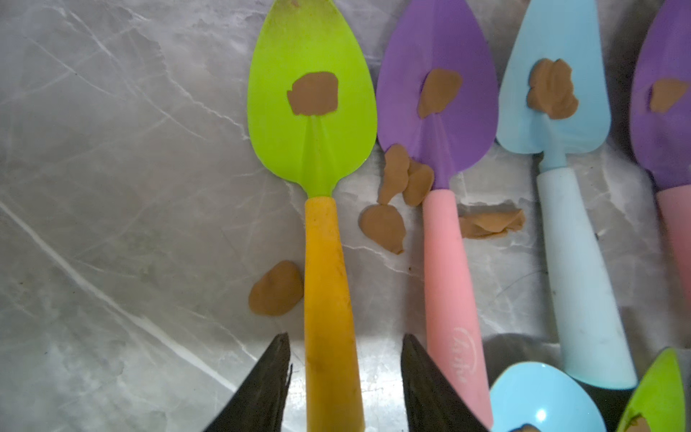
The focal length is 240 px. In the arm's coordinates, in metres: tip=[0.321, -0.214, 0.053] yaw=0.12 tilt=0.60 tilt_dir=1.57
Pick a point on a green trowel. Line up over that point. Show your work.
Green trowel: pixel (311, 149)
Spot straight below the gripper: (344, 350)
Offset right in the picture ≈ -0.015 m
Offset up in the picture ≈ 0.089 m
Picture right, in the arm's axes = (cos(yaw), sin(yaw)) = (cos(0.12), sin(0.12)) = (0.993, 0.120)
Picture up, in the arm's axes = (-sin(yaw), cos(yaw)) = (-0.120, 0.993)
Move = offset right × picture right + offset up × picture up = -0.015 × (0.993, 0.120) + 0.089 × (-0.120, 0.993) = (-0.026, 0.087) m
Target = tip + move = (0.321, -0.214) + (-0.026, 0.087) = (0.295, -0.127) m
Distance to move = √((-0.026)² + 0.087²) = 0.091 m
Lined up before moving (within 0.02 m)? 0.091 ≥ 0.02, so no
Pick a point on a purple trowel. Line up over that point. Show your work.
Purple trowel: pixel (448, 56)
Spot straight below the gripper: (344, 350)
Offset right in the picture ≈ 0.063 m
Offset up in the picture ≈ 0.141 m
Picture right, in the arm's axes = (cos(yaw), sin(yaw)) = (cos(0.12), sin(0.12)) = (0.993, 0.120)
Picture up, in the arm's axes = (-sin(yaw), cos(yaw)) = (-0.120, 0.993)
Move = offset right × picture right + offset up × picture up = 0.063 × (0.993, 0.120) + 0.141 × (-0.120, 0.993) = (0.046, 0.148) m
Target = tip + move = (0.321, -0.214) + (0.046, 0.148) = (0.367, -0.066) m
Distance to move = √(0.046² + 0.148²) = 0.155 m
Lined up before moving (within 0.02 m)? 0.155 ≥ 0.02, so no
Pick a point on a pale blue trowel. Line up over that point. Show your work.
Pale blue trowel: pixel (553, 37)
Spot straight below the gripper: (344, 350)
Offset right in the picture ≈ 0.124 m
Offset up in the picture ≈ 0.150 m
Picture right, in the arm's axes = (cos(yaw), sin(yaw)) = (cos(0.12), sin(0.12)) = (0.993, 0.120)
Picture up, in the arm's axes = (-sin(yaw), cos(yaw)) = (-0.120, 0.993)
Move = offset right × picture right + offset up × picture up = 0.124 × (0.993, 0.120) + 0.150 × (-0.120, 0.993) = (0.105, 0.164) m
Target = tip + move = (0.321, -0.214) + (0.105, 0.164) = (0.426, -0.050) m
Distance to move = √(0.105² + 0.164²) = 0.195 m
Lined up before moving (within 0.02 m)? 0.195 ≥ 0.02, so no
